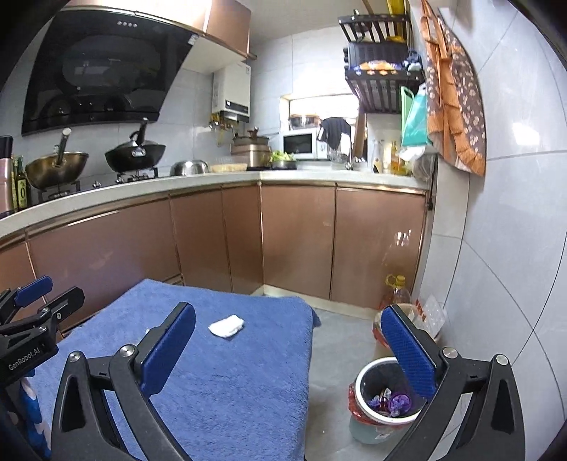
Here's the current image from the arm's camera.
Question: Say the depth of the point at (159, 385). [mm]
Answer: 62

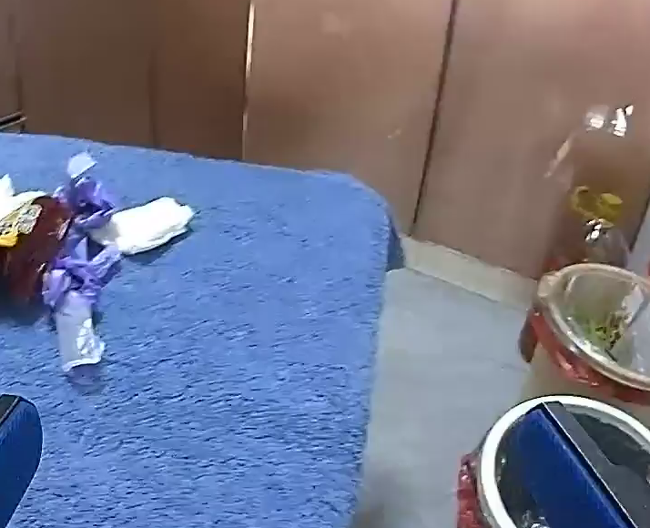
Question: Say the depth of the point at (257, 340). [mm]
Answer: 333

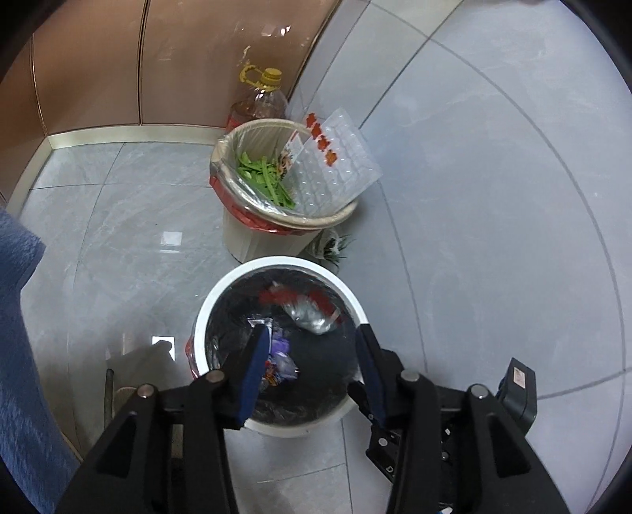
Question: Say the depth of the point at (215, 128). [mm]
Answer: 616

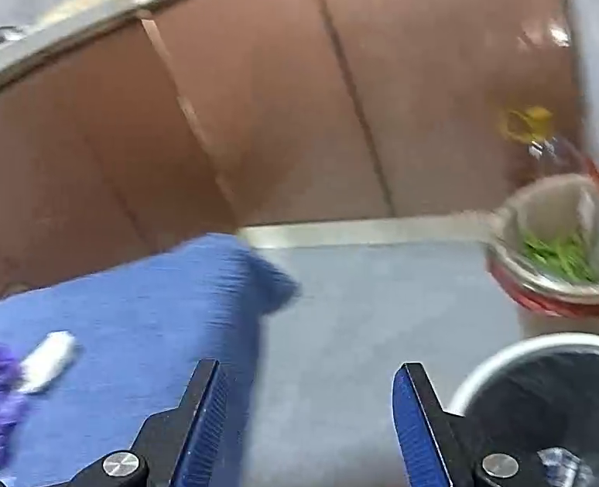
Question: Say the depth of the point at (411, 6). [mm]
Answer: 782

